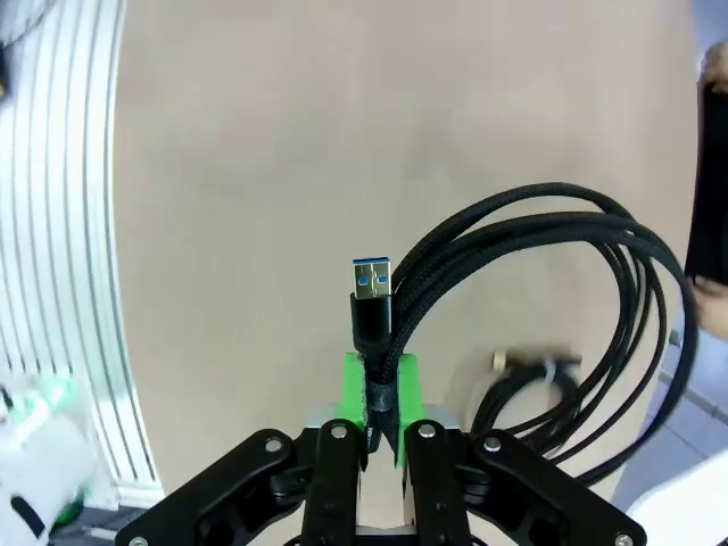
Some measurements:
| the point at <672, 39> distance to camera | 31 cm |
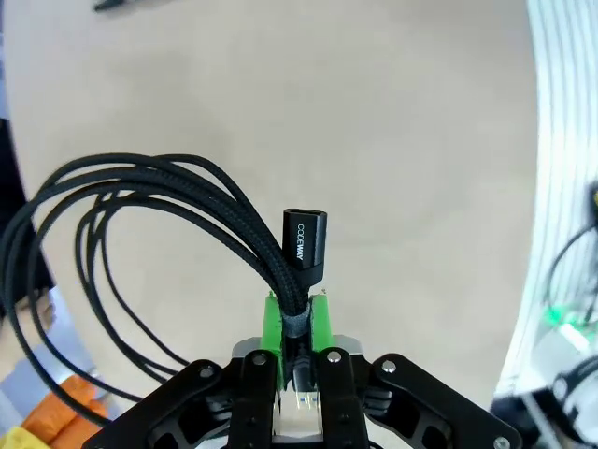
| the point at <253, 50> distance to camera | 27 cm |
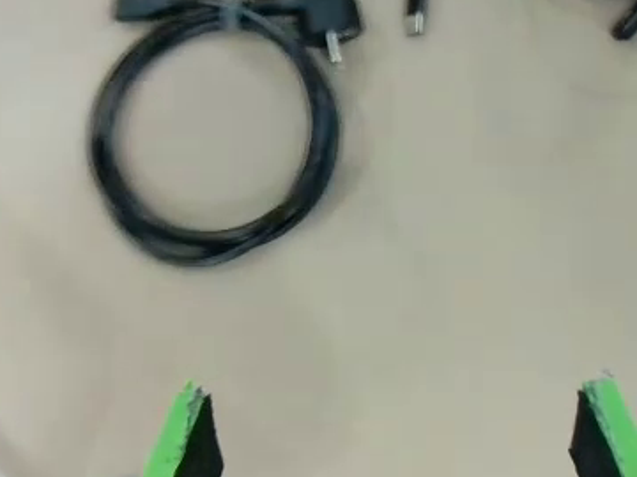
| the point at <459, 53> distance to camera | 37 cm |
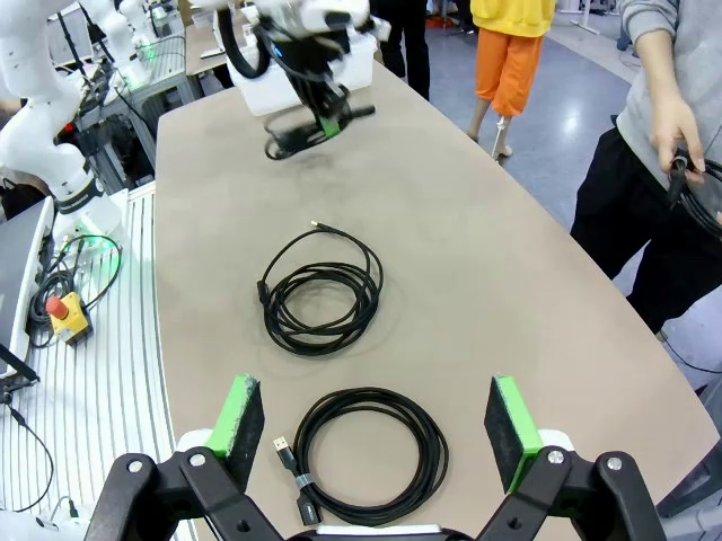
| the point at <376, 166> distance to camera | 69 cm |
